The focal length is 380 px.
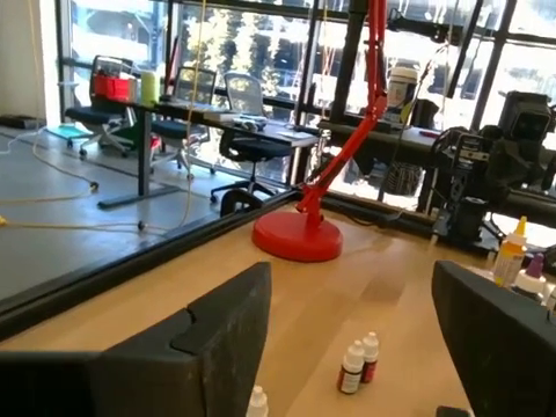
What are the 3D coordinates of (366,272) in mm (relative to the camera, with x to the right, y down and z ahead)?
(132, 95, 546)

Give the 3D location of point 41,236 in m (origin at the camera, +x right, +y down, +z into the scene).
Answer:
(-1.267, 0.153, 2.140)

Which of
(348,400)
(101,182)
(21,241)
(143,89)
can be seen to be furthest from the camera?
(101,182)

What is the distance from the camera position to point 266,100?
333.5 centimetres

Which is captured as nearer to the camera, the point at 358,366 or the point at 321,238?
the point at 358,366

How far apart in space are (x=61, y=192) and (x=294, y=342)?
2.832m

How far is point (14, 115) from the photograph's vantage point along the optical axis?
4011 millimetres

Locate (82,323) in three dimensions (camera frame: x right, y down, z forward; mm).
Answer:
(-180, 107, 364)

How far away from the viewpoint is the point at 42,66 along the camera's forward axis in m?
3.875

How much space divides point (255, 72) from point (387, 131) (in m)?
2.325

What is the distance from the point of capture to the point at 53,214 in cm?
242.6

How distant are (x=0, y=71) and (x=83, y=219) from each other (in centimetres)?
250.2

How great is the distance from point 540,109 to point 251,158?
7.271ft

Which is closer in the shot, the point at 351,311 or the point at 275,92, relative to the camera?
the point at 351,311

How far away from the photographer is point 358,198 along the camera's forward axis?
2.928ft

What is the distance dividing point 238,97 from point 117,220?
1.339 metres

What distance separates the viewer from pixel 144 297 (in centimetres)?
41.6

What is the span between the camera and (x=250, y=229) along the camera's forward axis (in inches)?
25.74

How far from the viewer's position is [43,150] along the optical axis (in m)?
3.735

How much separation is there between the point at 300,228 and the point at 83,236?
6.336ft

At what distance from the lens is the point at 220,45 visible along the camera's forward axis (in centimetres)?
338.1

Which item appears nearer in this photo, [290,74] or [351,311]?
[351,311]

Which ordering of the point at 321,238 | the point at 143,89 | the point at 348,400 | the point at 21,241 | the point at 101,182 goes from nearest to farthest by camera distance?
the point at 348,400, the point at 321,238, the point at 21,241, the point at 143,89, the point at 101,182
